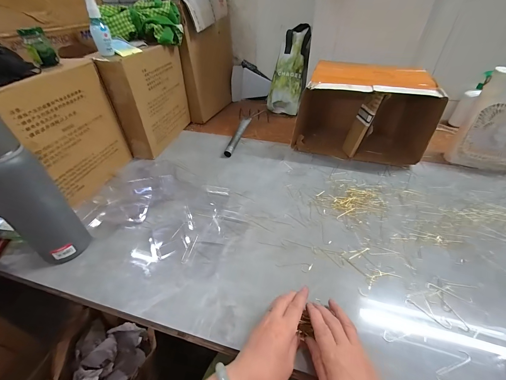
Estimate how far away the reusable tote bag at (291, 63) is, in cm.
93.0
